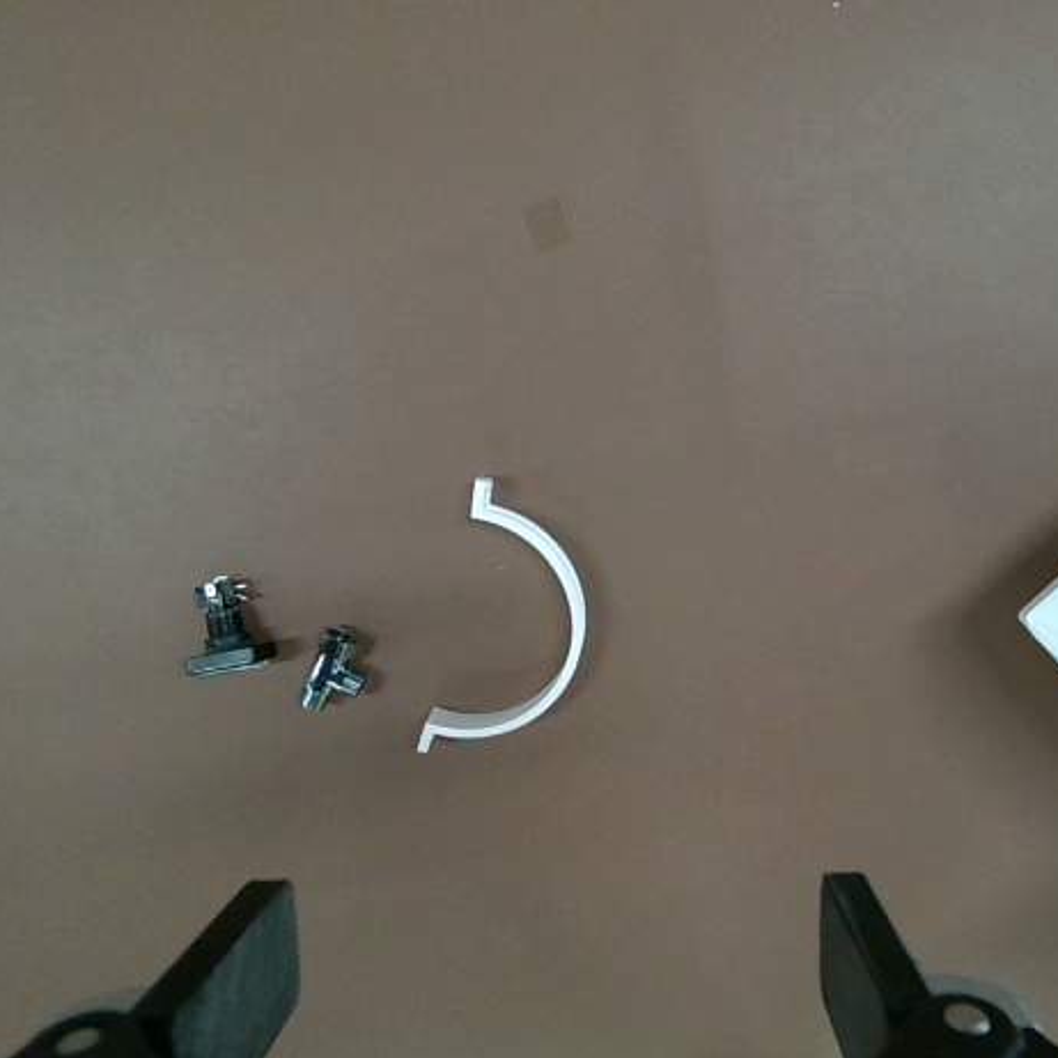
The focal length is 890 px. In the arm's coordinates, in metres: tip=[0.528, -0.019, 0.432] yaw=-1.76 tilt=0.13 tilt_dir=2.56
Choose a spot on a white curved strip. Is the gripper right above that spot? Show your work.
White curved strip: at (577, 620)
Going straight down, the gripper lands at: (636, 520)
Offset right in the picture ≈ -0.040 m
Offset up in the picture ≈ -0.066 m
Picture right, in the arm's axes = (cos(yaw), sin(yaw)) = (cos(-1.76), sin(-1.76)) = (-0.188, -0.982)
Picture up, in the arm's axes = (-sin(yaw), cos(yaw)) = (0.982, -0.188)
Move = offset right × picture right + offset up × picture up = -0.040 × (-0.188, -0.982) + (-0.066) × (0.982, -0.188) = (-0.057, 0.052) m
Target = tip + move = (0.528, -0.019) + (-0.057, 0.052) = (0.471, 0.033) m
Distance to move = √((-0.057)² + 0.052²) = 0.077 m
Lined up (within 0.02 m)? 0.077 ≥ 0.02, so no
